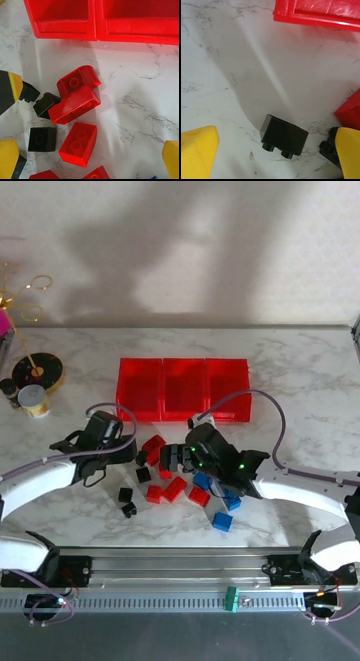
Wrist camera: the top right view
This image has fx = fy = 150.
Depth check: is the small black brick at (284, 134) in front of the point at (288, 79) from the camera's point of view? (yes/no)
Yes

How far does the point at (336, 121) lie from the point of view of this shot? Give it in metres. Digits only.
0.146

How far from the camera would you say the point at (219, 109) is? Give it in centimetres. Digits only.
13.4

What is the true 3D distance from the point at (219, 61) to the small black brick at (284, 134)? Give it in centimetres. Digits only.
8.8

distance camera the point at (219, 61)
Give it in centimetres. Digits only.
13.7

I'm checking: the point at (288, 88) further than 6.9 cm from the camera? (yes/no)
Yes

